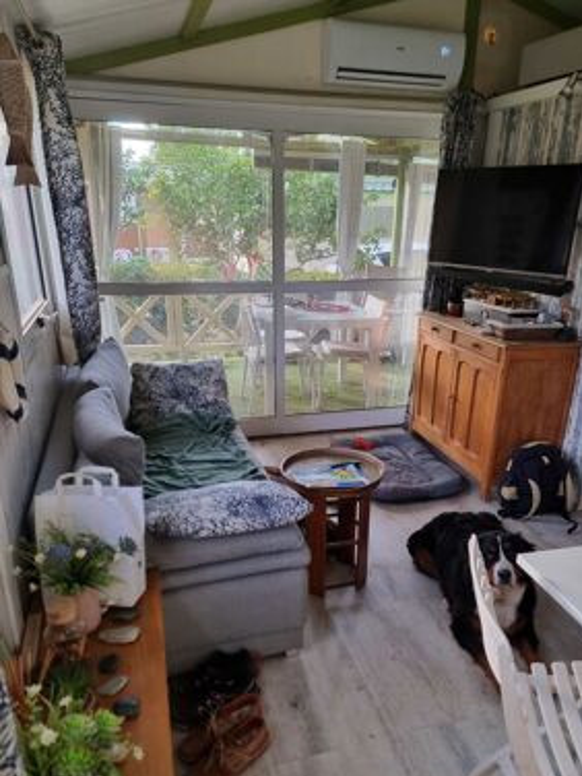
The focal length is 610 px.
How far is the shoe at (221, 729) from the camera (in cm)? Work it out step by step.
Edges: (179, 764), (262, 702)
True size across the line of sight ≈ 31.1 cm
Apparent size = √((262 − 179)² + (764 − 702)²) = 104 px
Depth = focal length × true size ÷ apparent size = 610 × 31.1 ÷ 104 = 182.4 cm
